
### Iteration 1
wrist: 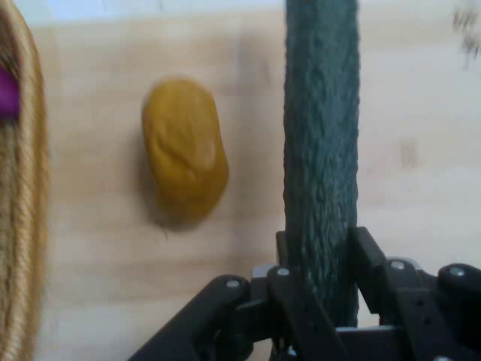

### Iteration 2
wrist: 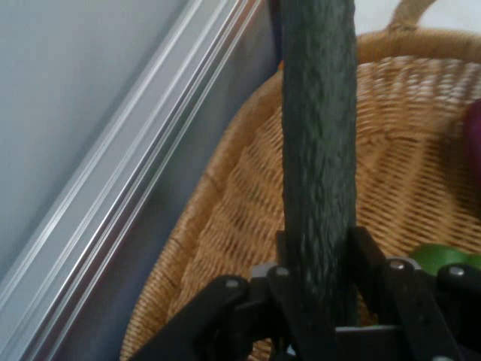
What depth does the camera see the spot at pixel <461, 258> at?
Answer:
11.9 in.
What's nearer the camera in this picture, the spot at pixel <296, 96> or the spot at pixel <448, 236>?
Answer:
The spot at pixel <296, 96>.
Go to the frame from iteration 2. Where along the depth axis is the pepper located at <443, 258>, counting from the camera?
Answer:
11.9 in.
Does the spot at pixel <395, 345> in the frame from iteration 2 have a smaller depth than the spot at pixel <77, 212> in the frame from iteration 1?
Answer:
Yes.
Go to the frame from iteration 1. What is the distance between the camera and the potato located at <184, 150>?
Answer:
10.9 in.
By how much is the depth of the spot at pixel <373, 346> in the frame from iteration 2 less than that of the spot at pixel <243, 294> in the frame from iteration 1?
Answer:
0.9 in.
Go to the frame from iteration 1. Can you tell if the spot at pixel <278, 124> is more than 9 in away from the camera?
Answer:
Yes.
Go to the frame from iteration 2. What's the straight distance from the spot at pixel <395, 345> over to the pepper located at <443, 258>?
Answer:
8.7 in.
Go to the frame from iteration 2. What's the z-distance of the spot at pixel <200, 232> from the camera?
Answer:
13.8 in.
